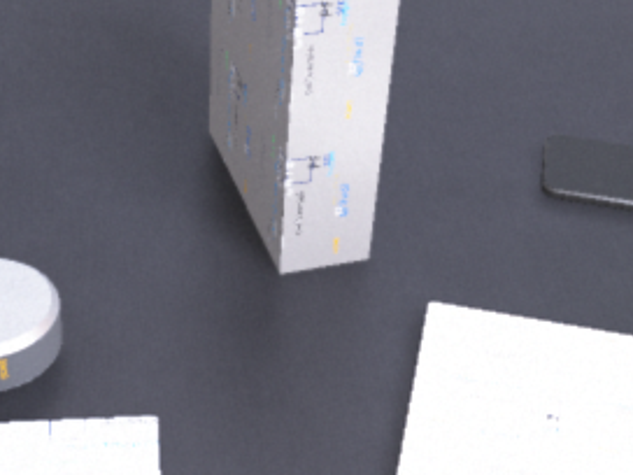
whats closer to the camera pixel 522,376 or pixel 543,196
Tell me briefly.
=> Looks like pixel 522,376.
How far is the box at pixel 299,47 from me, looking through this camera? Answer in a sentence.
=> The camera is 72.6 cm from the box at pixel 299,47.
How far does pixel 615,364 lie from the point of view of this shot? Answer in a sentence.
=> It's roughly 75.7 cm from the lens.
